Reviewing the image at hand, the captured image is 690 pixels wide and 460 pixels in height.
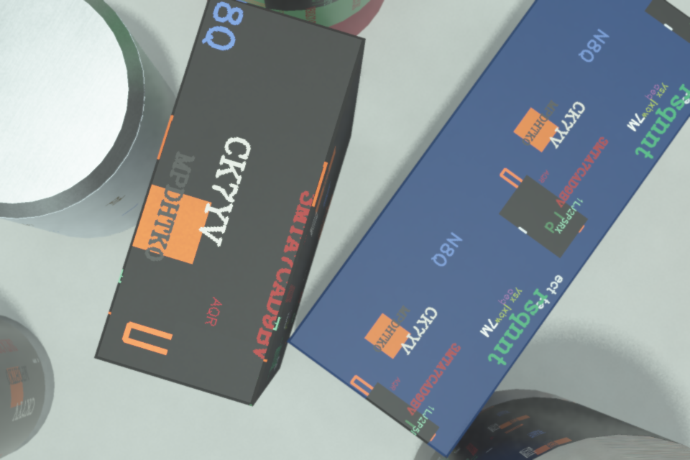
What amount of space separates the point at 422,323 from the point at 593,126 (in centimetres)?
8.1

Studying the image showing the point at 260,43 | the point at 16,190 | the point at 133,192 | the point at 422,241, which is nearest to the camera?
the point at 260,43

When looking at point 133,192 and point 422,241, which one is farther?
point 133,192

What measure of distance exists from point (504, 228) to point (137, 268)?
0.13 m

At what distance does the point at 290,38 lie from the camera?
28.0cm

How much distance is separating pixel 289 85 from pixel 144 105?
0.08 m

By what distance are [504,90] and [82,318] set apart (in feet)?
0.61

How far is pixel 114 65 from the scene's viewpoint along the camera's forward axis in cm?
33.6

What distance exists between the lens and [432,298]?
353 mm

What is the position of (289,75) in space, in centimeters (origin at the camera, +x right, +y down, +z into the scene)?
(-1.3, -3.7, 27.9)

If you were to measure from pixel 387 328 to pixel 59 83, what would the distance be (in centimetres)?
12.1

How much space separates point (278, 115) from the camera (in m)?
0.28

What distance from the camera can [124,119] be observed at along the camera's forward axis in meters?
0.34

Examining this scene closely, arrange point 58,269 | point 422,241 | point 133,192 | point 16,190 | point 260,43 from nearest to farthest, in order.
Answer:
1. point 260,43
2. point 16,190
3. point 422,241
4. point 133,192
5. point 58,269

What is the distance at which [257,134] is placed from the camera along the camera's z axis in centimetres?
27.8

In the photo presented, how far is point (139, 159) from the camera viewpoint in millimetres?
357

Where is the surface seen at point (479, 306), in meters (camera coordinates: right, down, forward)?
(0.041, 0.023, 0.353)

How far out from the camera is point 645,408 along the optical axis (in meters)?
0.44

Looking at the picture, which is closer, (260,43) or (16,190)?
(260,43)

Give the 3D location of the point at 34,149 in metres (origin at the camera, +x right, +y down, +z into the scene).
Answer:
(-0.090, -0.023, 0.334)

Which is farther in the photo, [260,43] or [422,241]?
[422,241]

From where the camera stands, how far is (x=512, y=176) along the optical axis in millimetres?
356

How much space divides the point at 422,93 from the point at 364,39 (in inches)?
6.65
